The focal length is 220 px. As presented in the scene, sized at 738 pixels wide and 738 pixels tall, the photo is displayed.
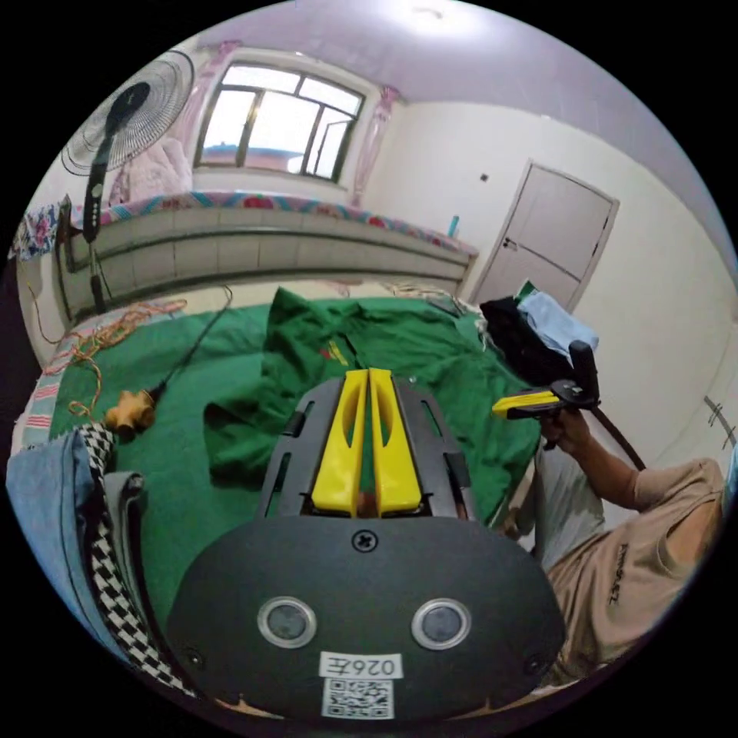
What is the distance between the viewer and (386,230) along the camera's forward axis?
1.375 metres

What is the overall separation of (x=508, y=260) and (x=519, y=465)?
2600 mm

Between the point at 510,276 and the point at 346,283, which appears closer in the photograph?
the point at 346,283

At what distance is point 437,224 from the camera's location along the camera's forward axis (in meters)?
2.437

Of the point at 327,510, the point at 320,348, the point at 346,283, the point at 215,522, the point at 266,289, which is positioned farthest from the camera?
the point at 346,283

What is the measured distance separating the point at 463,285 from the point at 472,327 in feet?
6.470

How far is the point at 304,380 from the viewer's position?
1.284 feet

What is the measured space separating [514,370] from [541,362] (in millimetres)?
128

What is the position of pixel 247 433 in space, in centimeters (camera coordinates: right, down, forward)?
(-20.2, 9.5, 30.7)

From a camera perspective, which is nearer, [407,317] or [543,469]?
[543,469]

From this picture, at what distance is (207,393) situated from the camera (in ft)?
1.101

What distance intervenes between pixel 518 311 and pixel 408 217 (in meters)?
2.846

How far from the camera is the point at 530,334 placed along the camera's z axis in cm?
70.0

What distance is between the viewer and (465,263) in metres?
2.342

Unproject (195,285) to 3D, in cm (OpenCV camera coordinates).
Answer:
(-91.3, -46.2, 83.6)

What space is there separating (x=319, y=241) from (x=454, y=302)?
2.919ft

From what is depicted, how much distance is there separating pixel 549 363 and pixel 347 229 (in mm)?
1338

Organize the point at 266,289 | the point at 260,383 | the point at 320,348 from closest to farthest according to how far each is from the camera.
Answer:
the point at 260,383
the point at 320,348
the point at 266,289

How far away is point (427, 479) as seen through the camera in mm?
68

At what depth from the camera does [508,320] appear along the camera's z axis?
77.4 cm

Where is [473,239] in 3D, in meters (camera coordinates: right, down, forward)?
(1.273, -1.702, 2.218)

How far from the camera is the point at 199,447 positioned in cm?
26.5

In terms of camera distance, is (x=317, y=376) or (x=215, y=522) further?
(x=317, y=376)
